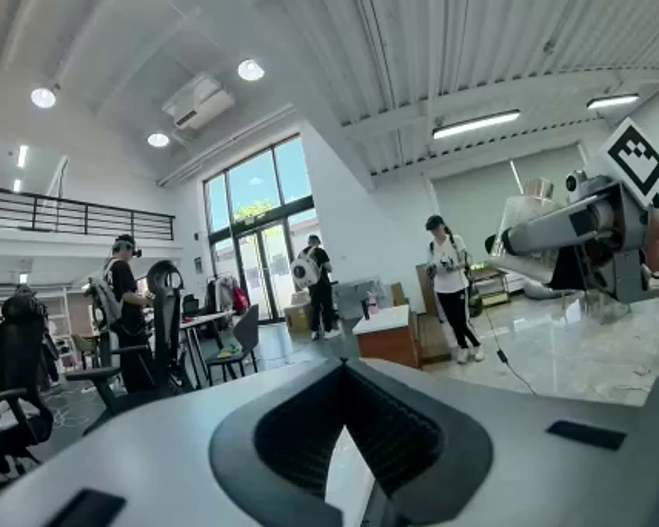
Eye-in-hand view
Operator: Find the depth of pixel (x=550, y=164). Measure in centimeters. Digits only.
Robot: 303.3
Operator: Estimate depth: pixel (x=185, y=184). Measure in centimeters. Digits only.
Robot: 584.0
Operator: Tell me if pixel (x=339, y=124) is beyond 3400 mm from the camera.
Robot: no
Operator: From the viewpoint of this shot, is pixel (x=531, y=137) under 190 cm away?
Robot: no
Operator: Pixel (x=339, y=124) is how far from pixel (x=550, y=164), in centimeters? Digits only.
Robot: 412.8
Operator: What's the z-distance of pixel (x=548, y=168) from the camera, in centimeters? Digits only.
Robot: 305.6
